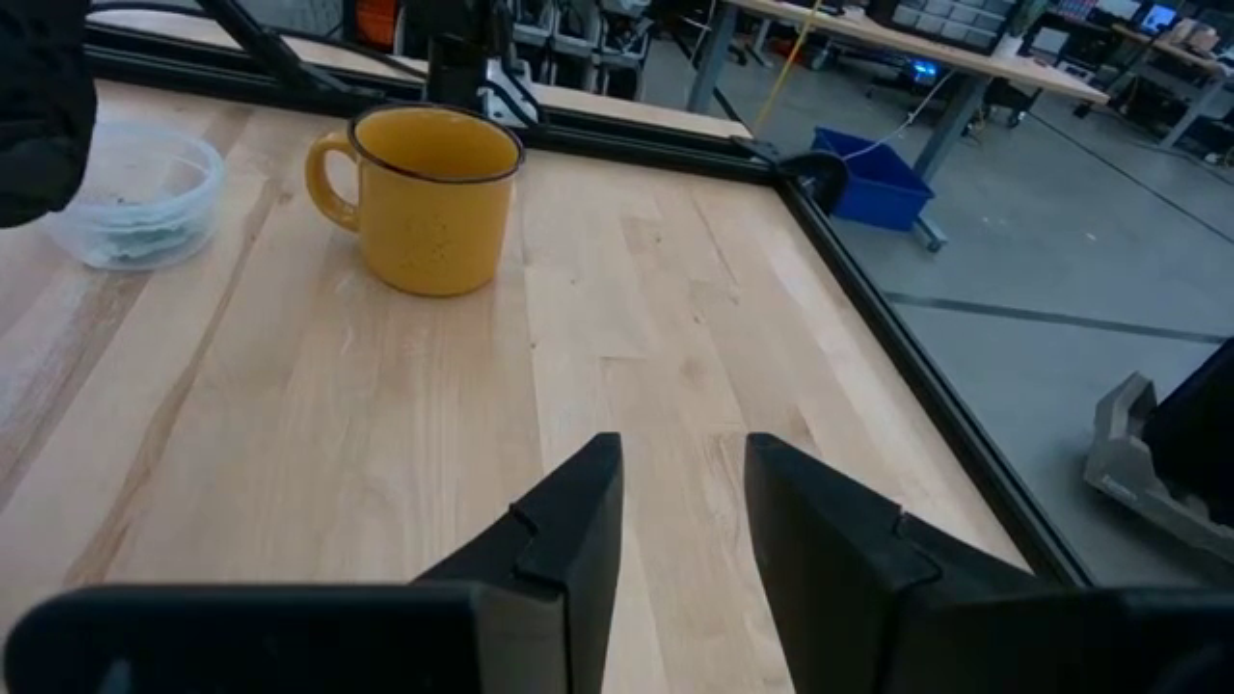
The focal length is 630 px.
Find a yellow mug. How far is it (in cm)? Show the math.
Pixel: (438, 157)
Endpoints: (305, 170), (505, 219)
Apparent size = √((505 - 305)² + (219 - 170)²) = 206 px
Physical size ≈ 14.3 cm
Distance from the camera = focal length · physical size / apparent size = 630 · 14.3 / 206 = 43.7 cm
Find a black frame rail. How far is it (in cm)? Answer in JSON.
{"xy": [135, 56], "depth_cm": 54.5}
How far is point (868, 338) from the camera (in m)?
0.533
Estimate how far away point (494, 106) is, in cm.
63.7
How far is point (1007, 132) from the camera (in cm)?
466.7
